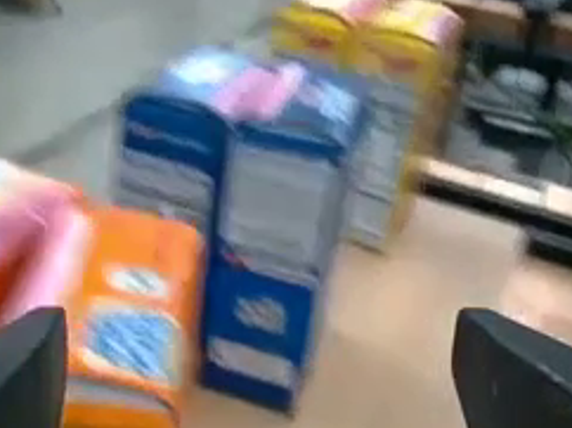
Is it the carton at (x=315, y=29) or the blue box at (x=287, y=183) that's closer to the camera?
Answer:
blue box
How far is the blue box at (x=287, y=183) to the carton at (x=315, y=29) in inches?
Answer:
6.4
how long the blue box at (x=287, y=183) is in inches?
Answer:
5.4
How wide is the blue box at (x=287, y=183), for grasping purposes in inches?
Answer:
1.7
